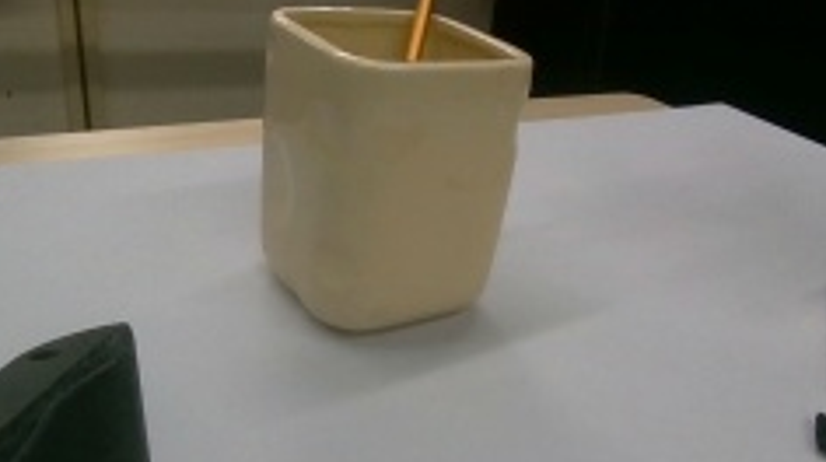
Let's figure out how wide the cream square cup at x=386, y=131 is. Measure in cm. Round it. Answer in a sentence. Side to side, the width of the cream square cup at x=386, y=131 is about 10cm.
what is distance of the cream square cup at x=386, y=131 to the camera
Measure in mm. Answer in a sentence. The range from the camera to the cream square cup at x=386, y=131 is 253mm.
